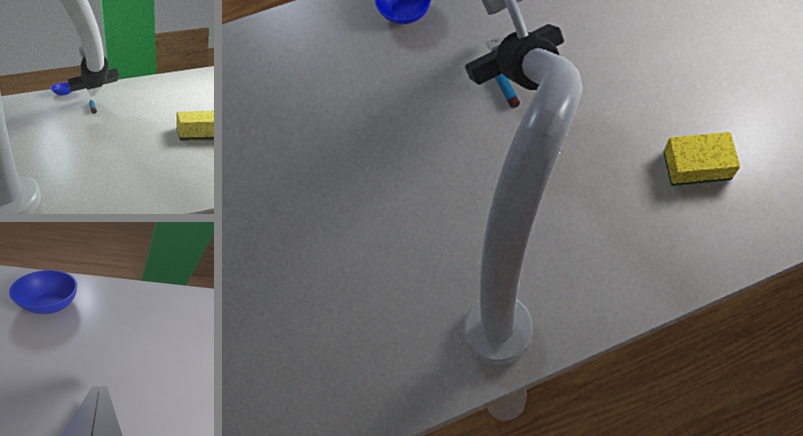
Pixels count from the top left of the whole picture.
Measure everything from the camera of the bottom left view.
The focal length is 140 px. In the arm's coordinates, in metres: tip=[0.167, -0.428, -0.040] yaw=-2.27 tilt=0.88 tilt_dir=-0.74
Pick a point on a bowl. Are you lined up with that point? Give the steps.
Bowl: pixel (44, 291)
Where the gripper would land if lowered straight down: (99, 394)
Error right in the image ≈ -0.100 m
Error up in the image ≈ 0.158 m
Image right, in the arm's axes = (cos(yaw), sin(yaw)) = (cos(-2.27), sin(-2.27)) = (-0.644, -0.765)
Image up, in the arm's axes = (-sin(yaw), cos(yaw)) = (0.765, -0.644)
Move = error right × image right + error up × image up = -0.100 × (-0.644, -0.765) + 0.158 × (0.765, -0.644) = (0.185, -0.025) m
Target = tip + move = (0.167, -0.428) + (0.185, -0.025) = (0.352, -0.453) m
Distance to move = √(0.185² + (-0.025)²) = 0.187 m
Lined up (within 0.02 m)? 0.187 ≥ 0.02, so no
